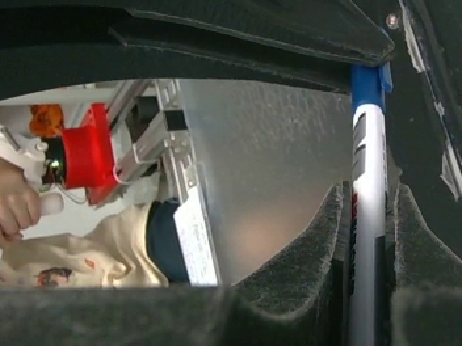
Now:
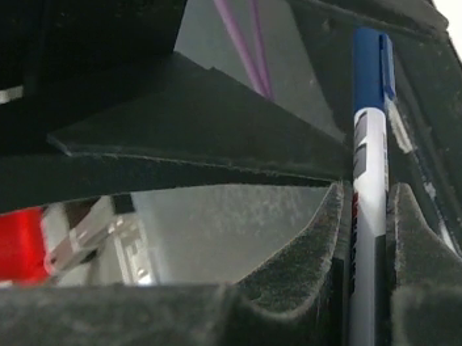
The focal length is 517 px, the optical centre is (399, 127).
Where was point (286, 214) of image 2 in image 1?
[313, 131]
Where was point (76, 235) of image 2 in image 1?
[137, 148]
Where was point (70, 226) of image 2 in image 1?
[132, 140]
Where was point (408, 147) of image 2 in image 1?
[422, 67]
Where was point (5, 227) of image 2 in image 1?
[80, 139]
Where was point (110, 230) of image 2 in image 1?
[166, 144]
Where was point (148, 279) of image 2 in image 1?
[196, 192]
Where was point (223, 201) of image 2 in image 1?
[260, 119]
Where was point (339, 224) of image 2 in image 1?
on the gripper
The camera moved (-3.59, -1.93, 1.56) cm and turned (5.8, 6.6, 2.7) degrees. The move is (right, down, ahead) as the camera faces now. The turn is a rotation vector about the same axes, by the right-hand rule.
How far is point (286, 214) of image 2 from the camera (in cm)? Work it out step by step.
Match in image 1: (313, 131)
Lens distortion: small
Without the rotation = (313, 131) rotated by (-5.8, -6.6, -2.7) degrees = (251, 190)
Disparity in x = 251 - 286 = -35 px
Pixels from centre = 251 - 399 = -148 px
Depth = (focal length * move right - pixels from centre * move ahead) / disparity = (517 * (-3.59) - (-148) * 1.56) / (-35) = (-1856.03 - (-230.88)) / (-35) = -1625.15 / (-35) = 46.4 cm
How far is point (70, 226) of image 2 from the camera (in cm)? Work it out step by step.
Match in image 1: (132, 140)
Lens distortion: too large to triangulate
Depth by eye: about 78.6 cm
